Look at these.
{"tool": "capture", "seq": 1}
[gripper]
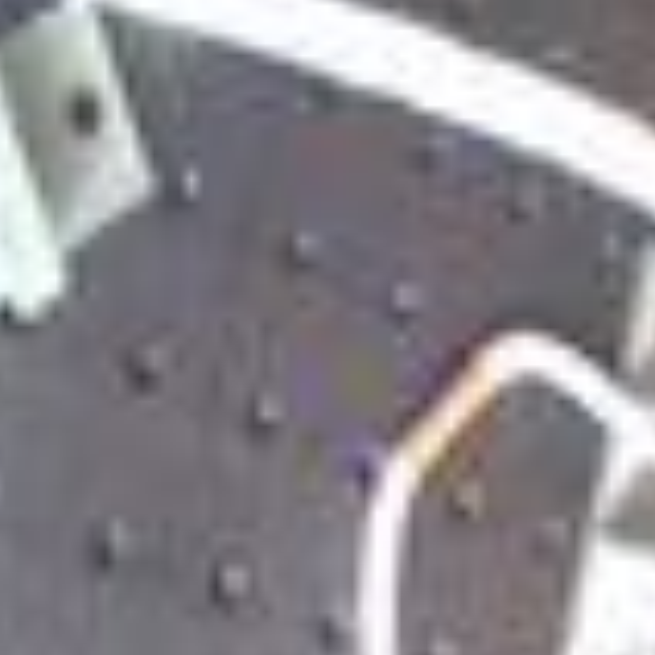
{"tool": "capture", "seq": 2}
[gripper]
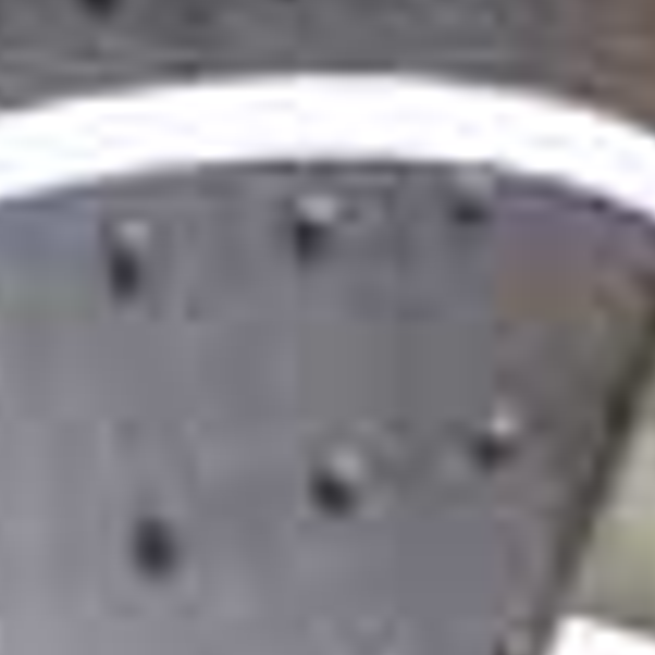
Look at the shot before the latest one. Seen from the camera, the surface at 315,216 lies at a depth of 26cm.
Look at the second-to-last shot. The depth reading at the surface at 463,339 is 28cm.
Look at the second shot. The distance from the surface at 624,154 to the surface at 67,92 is 6cm.
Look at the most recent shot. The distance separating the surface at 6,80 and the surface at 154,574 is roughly 5cm.
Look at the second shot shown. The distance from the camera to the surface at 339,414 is 17cm.
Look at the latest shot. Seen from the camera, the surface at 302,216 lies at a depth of 17cm.
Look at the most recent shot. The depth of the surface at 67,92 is 15cm.
